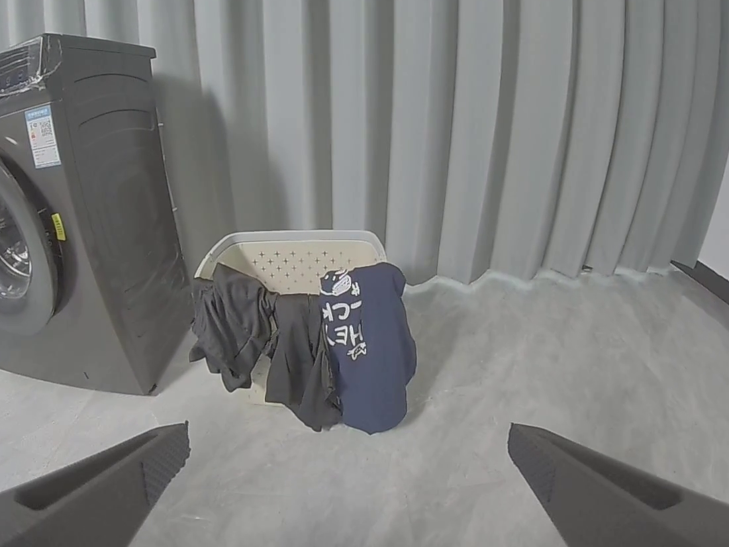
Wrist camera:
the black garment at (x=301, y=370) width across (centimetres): 11.6
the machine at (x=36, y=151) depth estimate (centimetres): 49.3
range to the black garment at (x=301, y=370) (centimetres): 63.5
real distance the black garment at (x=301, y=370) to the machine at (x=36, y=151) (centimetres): 65.2
